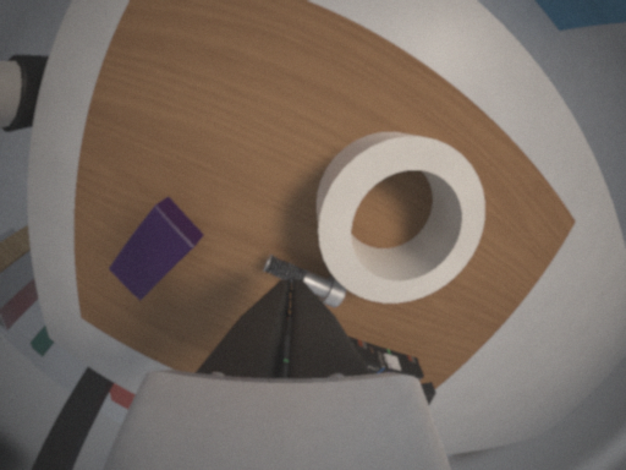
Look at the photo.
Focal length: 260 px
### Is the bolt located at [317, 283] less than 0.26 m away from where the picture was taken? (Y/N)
Y.

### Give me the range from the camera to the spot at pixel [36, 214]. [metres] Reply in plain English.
As far as I can tell, the spot at pixel [36, 214] is 0.19 m from the camera.

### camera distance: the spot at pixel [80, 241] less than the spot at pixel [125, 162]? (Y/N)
N.

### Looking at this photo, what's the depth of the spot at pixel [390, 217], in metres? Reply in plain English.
The depth at the spot at pixel [390, 217] is 0.20 m.

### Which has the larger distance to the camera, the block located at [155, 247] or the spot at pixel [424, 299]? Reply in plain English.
Out of the block located at [155, 247] and the spot at pixel [424, 299], the one further from the camera is the spot at pixel [424, 299].

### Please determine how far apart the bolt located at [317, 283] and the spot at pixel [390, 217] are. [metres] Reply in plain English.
The vector from the bolt located at [317, 283] to the spot at pixel [390, 217] has a length of 0.08 m.

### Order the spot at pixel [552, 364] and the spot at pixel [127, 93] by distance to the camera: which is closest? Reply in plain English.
The nearer to the camera, of the spot at pixel [552, 364] and the spot at pixel [127, 93], is the spot at pixel [127, 93].

